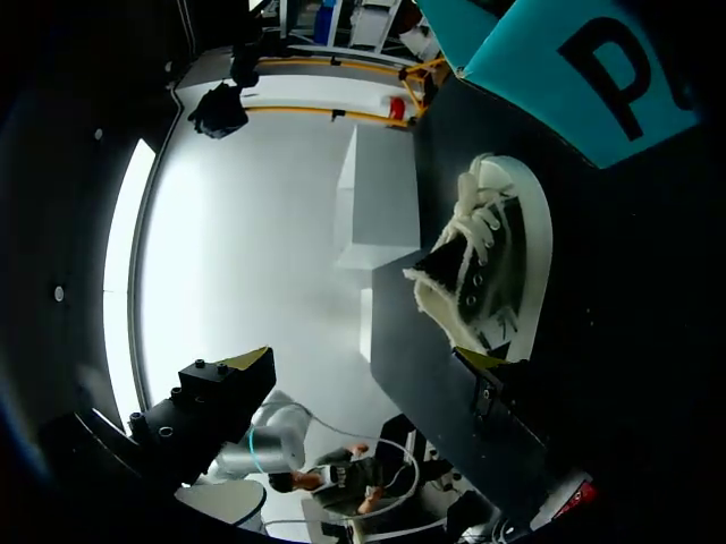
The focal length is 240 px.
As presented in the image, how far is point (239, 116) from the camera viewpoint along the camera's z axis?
108.8cm

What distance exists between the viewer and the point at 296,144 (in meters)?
1.727

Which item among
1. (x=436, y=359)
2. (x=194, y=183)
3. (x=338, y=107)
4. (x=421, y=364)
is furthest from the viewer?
(x=338, y=107)

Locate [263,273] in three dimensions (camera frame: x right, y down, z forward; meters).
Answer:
(-0.693, 0.036, 1.567)

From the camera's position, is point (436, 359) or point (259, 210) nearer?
point (436, 359)

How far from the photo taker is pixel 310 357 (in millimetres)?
1562

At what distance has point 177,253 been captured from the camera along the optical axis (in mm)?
1439

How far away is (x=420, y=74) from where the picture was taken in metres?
1.618

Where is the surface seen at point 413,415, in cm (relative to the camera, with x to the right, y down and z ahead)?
(10.9, 32.0, 44.3)

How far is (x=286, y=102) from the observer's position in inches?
75.12

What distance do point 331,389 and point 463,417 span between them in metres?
1.494

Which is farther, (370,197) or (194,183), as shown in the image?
(194,183)

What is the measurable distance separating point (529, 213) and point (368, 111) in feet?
8.352

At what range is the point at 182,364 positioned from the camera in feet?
4.382

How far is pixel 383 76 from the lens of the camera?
171.9cm

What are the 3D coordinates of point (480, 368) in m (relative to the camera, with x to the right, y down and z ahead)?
(0.046, 0.040, 0.081)

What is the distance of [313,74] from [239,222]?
1475 mm

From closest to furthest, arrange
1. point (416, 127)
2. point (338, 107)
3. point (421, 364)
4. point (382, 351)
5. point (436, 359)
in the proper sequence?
point (436, 359) → point (421, 364) → point (416, 127) → point (382, 351) → point (338, 107)

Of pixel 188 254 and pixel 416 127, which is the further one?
pixel 188 254

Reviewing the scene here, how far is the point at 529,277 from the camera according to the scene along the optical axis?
17.4 cm

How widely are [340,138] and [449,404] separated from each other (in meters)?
2.015

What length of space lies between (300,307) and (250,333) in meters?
0.410

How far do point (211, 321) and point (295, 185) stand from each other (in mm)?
1188
